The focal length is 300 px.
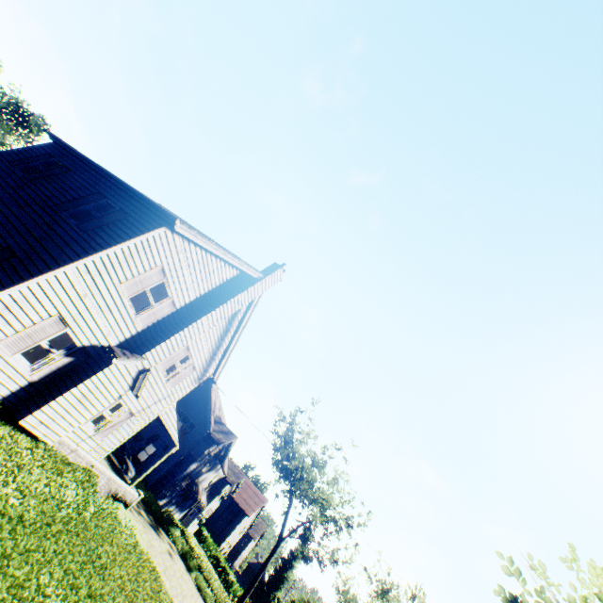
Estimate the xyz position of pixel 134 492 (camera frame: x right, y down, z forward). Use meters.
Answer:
(-10.03, 11.44, 18.08)

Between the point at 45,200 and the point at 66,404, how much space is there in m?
7.56

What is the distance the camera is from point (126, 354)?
11602mm

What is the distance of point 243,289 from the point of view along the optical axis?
15.3 m

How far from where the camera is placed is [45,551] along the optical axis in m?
8.18

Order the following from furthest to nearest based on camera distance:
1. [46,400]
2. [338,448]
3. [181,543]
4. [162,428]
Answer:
[338,448] → [181,543] → [162,428] → [46,400]

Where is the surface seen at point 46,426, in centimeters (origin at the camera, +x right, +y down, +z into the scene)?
(-886, 434, 1048)

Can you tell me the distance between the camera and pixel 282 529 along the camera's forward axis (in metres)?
34.4

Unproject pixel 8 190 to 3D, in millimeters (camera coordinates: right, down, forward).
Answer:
(-11217, -4231, 11523)

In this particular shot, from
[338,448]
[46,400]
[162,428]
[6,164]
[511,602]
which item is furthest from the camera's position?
[338,448]

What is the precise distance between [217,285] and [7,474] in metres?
9.24

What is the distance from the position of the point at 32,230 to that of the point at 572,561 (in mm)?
14685

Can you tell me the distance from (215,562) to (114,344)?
4587cm

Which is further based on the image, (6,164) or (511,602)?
(6,164)

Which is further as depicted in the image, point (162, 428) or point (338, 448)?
point (338, 448)

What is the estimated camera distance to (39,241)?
31.3 feet

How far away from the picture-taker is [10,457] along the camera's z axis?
9148mm

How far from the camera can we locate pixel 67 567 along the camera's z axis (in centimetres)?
861

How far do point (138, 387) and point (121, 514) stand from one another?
9295 mm

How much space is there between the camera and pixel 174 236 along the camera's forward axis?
11164 mm

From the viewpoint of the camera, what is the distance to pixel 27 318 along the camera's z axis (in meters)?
8.80

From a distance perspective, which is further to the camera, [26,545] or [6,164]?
[6,164]

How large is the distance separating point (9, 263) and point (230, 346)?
1035 centimetres
